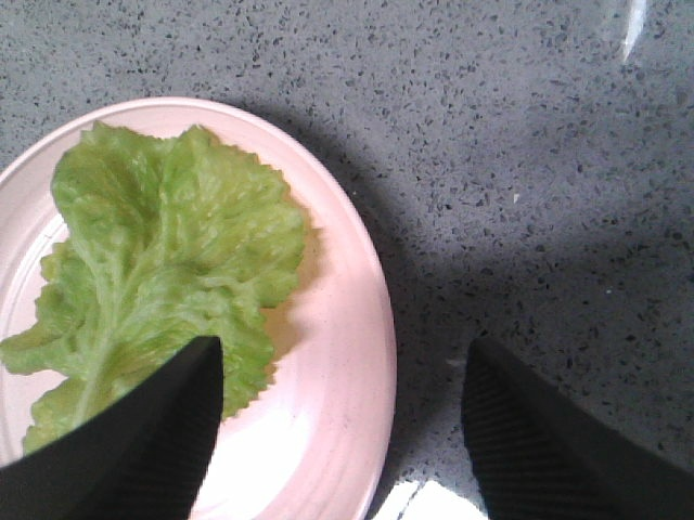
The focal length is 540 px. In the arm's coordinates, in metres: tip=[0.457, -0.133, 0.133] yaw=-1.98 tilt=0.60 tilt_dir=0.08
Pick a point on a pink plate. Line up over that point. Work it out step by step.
Pink plate: pixel (299, 455)
Spot straight below the gripper: (391, 364)
Gap right in the image ≈ -0.035 m
Gap up in the image ≈ -0.032 m
Image right, in the arm's axes = (cos(yaw), sin(yaw)) = (cos(-1.98), sin(-1.98)) = (-0.398, -0.917)
Image up, in the arm's axes = (-sin(yaw), cos(yaw)) = (0.917, -0.398)
Move = gap right · image right + gap up · image up = -0.035 · (-0.398, -0.917) + (-0.032) · (0.917, -0.398) = (-0.015, 0.045) m
Goal = tip + move = (0.457, -0.133) + (-0.015, 0.045) = (0.442, -0.088) m
Length of the move = √((-0.015)² + 0.045²) = 0.047 m
Lined up already (within 0.02 m)? 0.047 ≥ 0.02, so no
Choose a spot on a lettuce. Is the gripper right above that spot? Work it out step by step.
Lettuce: pixel (187, 228)
Spot straight below the gripper: (391, 364)
Gap right in the image ≈ -0.078 m
Gap up in the image ≈ 0.047 m
Image right, in the arm's axes = (cos(yaw), sin(yaw)) = (cos(-1.98), sin(-1.98)) = (-0.398, -0.917)
Image up, in the arm's axes = (-sin(yaw), cos(yaw)) = (0.917, -0.398)
Move = gap right · image right + gap up · image up = -0.078 · (-0.398, -0.917) + 0.047 · (0.917, -0.398) = (0.074, 0.053) m
Goal = tip + move = (0.457, -0.133) + (0.074, 0.053) = (0.531, -0.080) m
Length of the move = √(0.074² + 0.053²) = 0.091 m
Lined up (within 0.02 m)? 0.091 ≥ 0.02, so no
